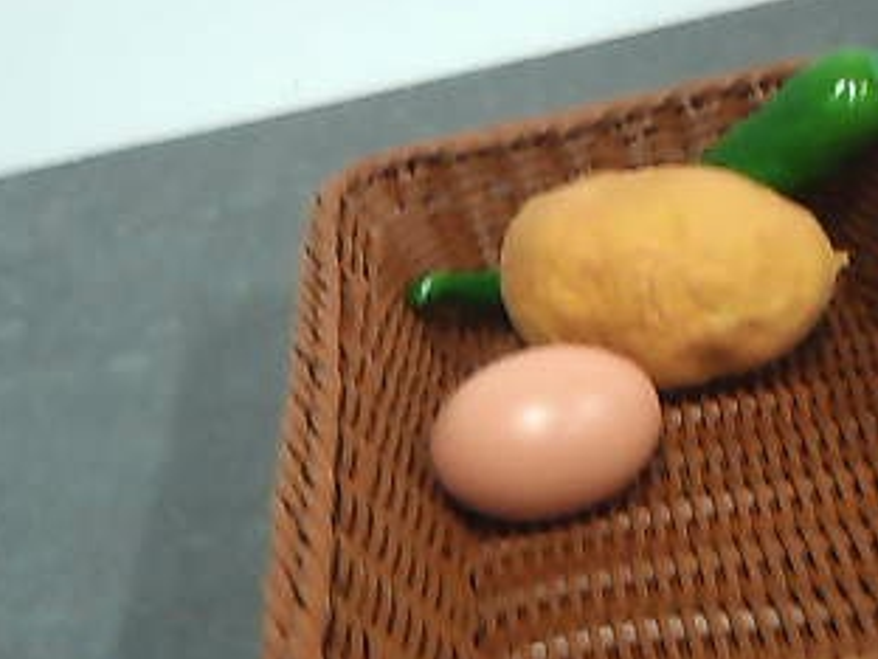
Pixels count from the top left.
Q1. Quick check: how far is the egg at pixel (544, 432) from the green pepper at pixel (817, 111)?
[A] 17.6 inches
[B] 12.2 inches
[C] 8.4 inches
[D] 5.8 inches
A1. [D] 5.8 inches

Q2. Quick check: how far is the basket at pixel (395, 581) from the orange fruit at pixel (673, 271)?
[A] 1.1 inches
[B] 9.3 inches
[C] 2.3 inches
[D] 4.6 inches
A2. [D] 4.6 inches

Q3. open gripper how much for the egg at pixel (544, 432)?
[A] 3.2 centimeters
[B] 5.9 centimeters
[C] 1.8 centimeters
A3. [B] 5.9 centimeters

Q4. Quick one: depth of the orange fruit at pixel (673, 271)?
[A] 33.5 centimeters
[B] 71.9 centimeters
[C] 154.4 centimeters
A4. [A] 33.5 centimeters

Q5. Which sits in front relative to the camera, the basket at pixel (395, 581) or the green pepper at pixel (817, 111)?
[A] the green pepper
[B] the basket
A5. [B] the basket

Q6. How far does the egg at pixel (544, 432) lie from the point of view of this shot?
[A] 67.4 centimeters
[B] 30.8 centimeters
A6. [B] 30.8 centimeters

